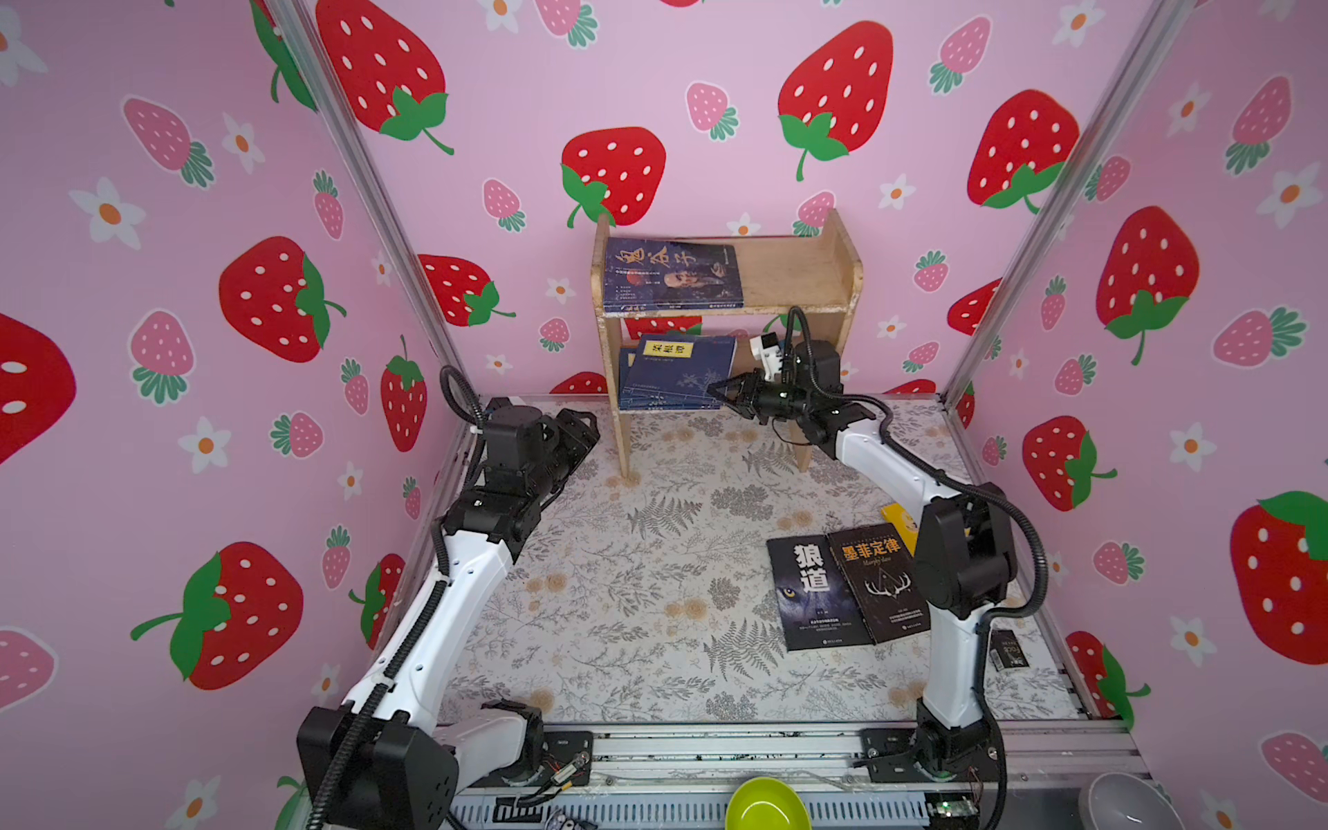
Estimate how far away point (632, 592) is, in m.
0.930
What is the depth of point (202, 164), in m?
0.582
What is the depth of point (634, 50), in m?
0.749
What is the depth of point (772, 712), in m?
0.799
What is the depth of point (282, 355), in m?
0.694
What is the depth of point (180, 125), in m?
0.558
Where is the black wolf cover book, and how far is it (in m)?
(817, 610), 0.886 m
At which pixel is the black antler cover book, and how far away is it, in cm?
(871, 559), 94.6 cm
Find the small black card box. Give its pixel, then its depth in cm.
(1012, 656), 83.4 cm
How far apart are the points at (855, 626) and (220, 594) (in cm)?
90.4
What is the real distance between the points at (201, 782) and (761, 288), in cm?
95.1
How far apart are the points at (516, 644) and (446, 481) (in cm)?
45.6
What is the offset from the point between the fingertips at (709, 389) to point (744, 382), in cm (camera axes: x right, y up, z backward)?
5.5, 0.5, 4.6
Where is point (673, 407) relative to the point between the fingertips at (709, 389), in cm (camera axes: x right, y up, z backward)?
-6.5, -2.8, -3.9
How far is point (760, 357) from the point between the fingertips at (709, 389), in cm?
10.2
